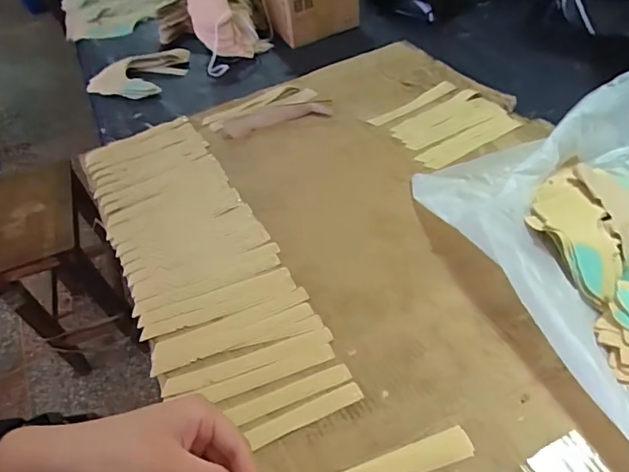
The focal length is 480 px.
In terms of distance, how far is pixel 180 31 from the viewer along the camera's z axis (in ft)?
3.43

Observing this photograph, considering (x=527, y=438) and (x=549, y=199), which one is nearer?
(x=527, y=438)

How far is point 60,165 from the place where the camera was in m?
1.25

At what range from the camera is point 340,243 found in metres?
0.58

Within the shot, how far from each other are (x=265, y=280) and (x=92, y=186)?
323mm

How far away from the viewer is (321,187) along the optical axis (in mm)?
658

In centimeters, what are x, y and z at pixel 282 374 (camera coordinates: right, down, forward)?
(-3.3, 13.9, 47.8)

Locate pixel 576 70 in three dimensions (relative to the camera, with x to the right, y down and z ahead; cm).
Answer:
(44.7, -28.2, 85.2)

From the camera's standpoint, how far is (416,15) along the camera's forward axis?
98.2 centimetres

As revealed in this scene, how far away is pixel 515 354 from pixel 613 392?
0.09 metres

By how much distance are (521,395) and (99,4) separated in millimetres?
1221

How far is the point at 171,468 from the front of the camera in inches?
10.96

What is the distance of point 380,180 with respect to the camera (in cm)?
65.8

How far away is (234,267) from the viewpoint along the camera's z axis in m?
0.58

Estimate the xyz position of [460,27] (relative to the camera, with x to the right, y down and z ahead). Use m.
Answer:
(0.295, -0.424, 1.007)

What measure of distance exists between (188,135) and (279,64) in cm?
27.2

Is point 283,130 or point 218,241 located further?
point 283,130

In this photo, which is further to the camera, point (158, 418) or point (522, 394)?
point (522, 394)

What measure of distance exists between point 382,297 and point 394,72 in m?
0.49

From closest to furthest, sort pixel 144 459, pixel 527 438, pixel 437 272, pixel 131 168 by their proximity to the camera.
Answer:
pixel 144 459, pixel 527 438, pixel 437 272, pixel 131 168

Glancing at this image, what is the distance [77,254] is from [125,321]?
0.927ft

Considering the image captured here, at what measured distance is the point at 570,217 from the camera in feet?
1.86

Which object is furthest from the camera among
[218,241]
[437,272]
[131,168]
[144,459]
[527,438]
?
[131,168]
